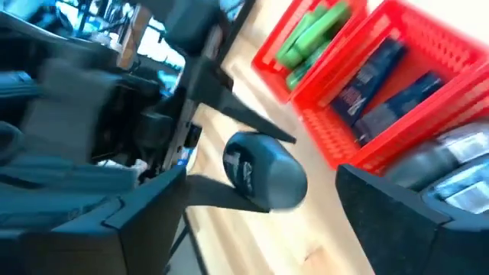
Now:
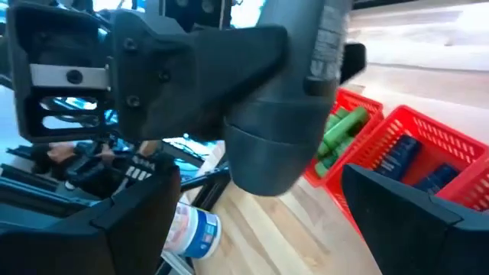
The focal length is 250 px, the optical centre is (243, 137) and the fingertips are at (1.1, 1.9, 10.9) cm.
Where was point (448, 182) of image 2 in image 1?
[428, 97]
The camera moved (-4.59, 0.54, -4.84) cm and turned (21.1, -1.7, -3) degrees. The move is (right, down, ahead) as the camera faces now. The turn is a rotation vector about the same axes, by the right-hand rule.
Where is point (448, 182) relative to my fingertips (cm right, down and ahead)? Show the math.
Match in image 1: (428, 97)
Lens distortion: small, but the shift is too small to rely on once the turn is undone
Estimated depth ~ 26.9 cm
Right of the camera ~ 22.5 cm
Down from the camera ~ 5.0 cm
Offset = (right, down, depth) - fingertips = (22.5, 5.0, 26.9) - (1.1, 1.9, 10.9) = (21.4, 3.1, 16.0) cm
Would closing now pinch that exact spot? no
